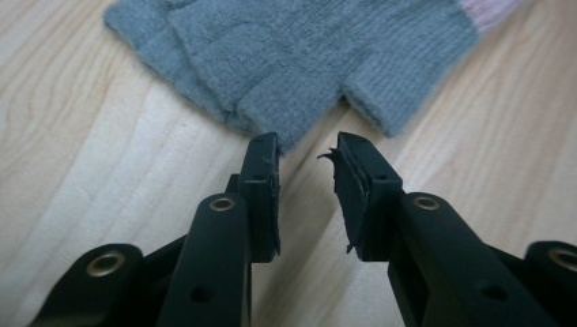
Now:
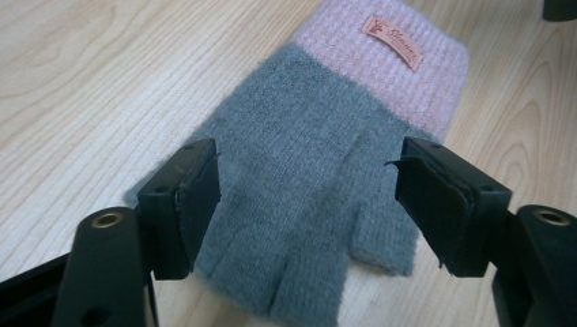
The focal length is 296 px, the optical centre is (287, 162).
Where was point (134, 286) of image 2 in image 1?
on the gripper
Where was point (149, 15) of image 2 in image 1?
out of view
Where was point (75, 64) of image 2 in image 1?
out of view
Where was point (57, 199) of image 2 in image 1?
[42, 26]
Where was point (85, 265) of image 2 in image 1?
on the gripper
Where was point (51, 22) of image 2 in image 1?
out of view
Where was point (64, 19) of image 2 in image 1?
out of view
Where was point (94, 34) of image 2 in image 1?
out of view
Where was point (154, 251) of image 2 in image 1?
on the gripper
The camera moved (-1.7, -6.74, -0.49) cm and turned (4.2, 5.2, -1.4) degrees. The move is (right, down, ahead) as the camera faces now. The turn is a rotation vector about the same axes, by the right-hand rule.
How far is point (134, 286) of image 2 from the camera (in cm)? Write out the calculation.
In image 1: it moves with the camera, so can't triangulate
Depth by eye: about 5.0 cm
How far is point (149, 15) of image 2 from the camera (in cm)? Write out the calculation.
In image 1: out of view, so can't triangulate
Depth by eye: about 16.5 cm
